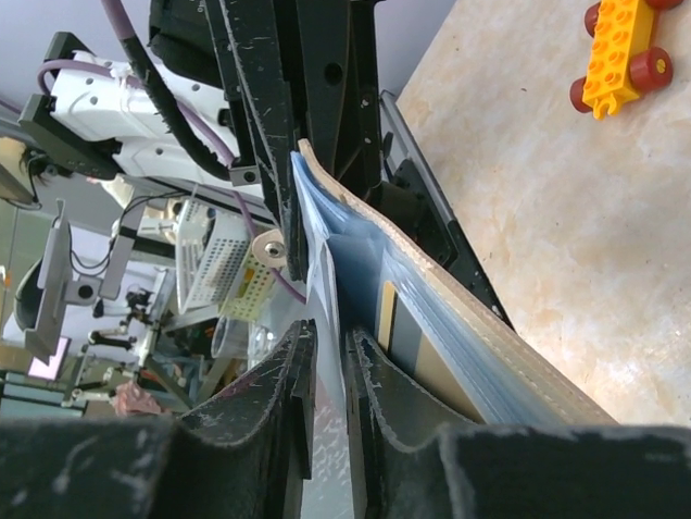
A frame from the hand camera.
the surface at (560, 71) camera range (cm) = 41.7
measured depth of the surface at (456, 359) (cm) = 10.0
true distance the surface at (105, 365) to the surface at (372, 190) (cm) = 326.0
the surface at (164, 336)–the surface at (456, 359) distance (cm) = 335.6
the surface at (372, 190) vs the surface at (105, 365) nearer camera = surface at (372, 190)
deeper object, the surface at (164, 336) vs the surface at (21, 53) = surface at (164, 336)
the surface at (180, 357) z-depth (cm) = 317.1
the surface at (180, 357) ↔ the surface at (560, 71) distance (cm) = 316.2
